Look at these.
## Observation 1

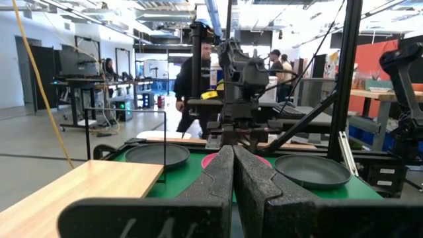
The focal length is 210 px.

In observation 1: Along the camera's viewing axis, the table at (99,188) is 0.4 metres out.
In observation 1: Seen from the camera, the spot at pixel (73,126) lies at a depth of 3.8 metres.
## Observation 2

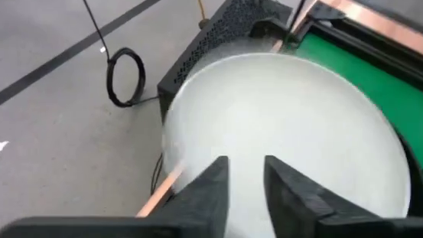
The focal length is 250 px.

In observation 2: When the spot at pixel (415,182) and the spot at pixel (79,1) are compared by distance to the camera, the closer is the spot at pixel (415,182).
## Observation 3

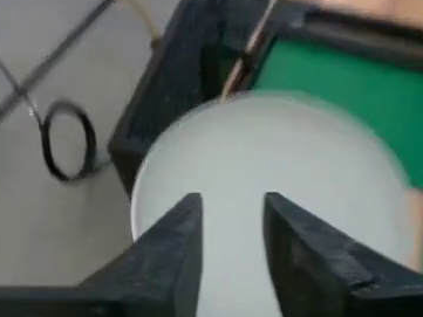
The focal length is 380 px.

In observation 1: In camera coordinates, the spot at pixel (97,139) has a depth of 3.4 metres.
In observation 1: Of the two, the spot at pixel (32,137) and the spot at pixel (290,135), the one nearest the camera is the spot at pixel (290,135).
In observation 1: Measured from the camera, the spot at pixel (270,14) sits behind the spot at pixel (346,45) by 3.9 metres.
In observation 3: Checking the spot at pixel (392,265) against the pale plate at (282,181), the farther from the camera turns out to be the pale plate at (282,181).
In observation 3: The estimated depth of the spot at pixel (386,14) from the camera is 0.5 metres.
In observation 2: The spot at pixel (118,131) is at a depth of 1.2 metres.
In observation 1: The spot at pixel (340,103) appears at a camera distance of 0.7 metres.
